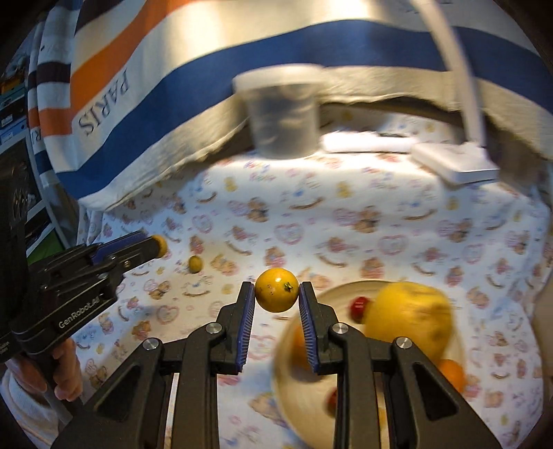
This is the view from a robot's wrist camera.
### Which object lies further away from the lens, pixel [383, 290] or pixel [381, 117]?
Pixel [381, 117] is deeper.

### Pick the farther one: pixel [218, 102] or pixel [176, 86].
It's pixel [218, 102].

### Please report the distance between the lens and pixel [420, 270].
It's 23.3 centimeters away.

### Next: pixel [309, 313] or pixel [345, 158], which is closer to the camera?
Pixel [309, 313], by the look of it.

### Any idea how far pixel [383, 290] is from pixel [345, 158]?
That's roughly 14.2 centimeters.

